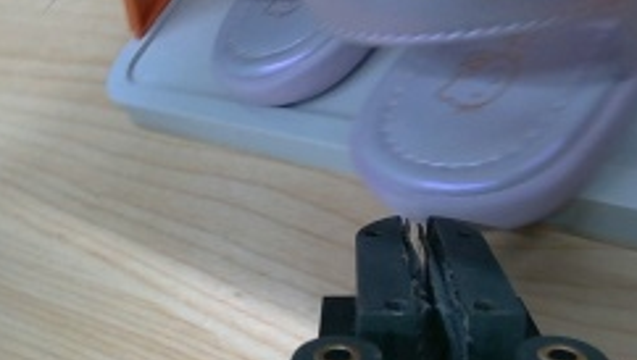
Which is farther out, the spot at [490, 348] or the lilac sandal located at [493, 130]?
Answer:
the lilac sandal located at [493, 130]
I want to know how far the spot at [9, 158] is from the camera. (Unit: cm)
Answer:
25.4 cm
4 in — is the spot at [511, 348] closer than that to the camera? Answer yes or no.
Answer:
yes
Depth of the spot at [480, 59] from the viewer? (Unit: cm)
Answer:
14.2 cm
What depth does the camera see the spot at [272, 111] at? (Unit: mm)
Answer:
171 mm
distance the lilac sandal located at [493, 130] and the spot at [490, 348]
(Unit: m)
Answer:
0.070 m
